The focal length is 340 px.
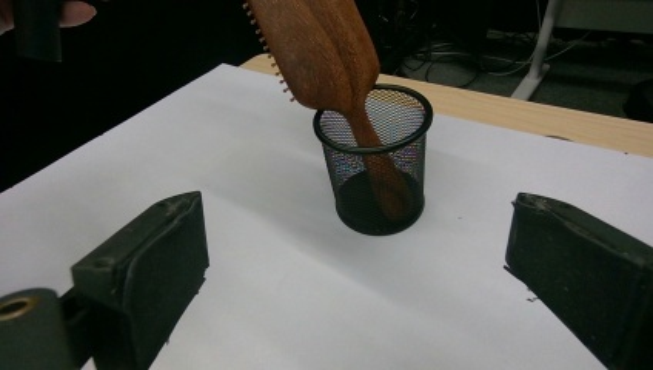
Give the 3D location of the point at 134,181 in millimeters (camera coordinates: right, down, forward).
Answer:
(-234, -4, 408)

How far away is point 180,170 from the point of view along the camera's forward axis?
409mm

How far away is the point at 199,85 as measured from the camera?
22.49 inches

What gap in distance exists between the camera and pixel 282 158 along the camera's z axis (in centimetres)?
39.2

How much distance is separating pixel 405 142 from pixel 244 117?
12.06 inches

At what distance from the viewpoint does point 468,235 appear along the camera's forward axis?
27.7 centimetres

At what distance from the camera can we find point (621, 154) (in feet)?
1.005

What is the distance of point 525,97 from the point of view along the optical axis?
1365 mm

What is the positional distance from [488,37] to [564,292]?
7.059 ft

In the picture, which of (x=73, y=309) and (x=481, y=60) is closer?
(x=73, y=309)

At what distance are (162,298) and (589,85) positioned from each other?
71.94 inches

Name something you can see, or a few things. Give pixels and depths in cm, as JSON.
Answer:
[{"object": "hairbrush", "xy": [324, 53], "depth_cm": 25.0}, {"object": "cup", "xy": [375, 158], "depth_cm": 23.1}]

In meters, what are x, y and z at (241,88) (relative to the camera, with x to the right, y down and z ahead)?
(-0.136, -0.154, 0.537)

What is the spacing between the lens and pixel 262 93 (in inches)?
20.25

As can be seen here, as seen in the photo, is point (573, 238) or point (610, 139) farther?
point (610, 139)

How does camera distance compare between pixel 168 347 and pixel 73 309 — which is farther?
pixel 168 347

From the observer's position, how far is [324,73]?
25.3 centimetres

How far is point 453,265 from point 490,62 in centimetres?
174.2
